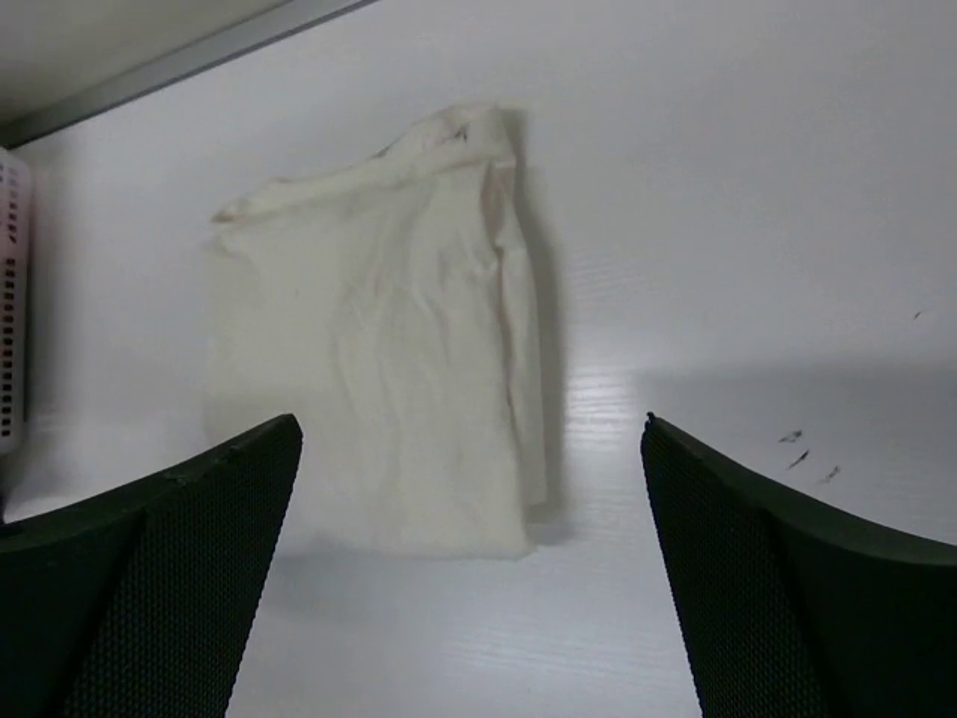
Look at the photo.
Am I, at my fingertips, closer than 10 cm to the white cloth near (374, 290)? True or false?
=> False.
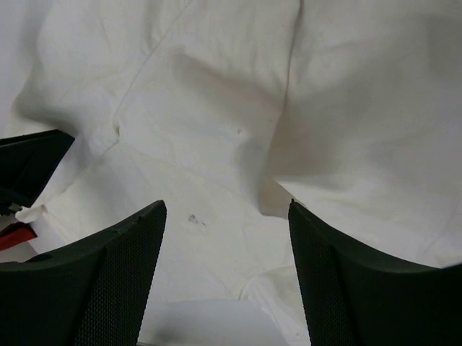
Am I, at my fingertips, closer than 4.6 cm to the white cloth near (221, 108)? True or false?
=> False.
